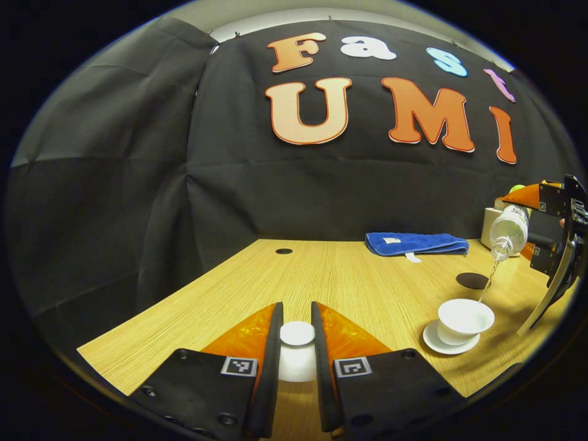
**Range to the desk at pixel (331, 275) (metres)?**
0.437 m

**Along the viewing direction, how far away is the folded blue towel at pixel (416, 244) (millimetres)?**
547 mm

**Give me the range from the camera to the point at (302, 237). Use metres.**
0.744 m

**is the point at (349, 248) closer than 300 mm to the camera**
no

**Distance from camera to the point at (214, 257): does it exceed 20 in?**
yes

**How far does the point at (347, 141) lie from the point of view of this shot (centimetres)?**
59.9 cm

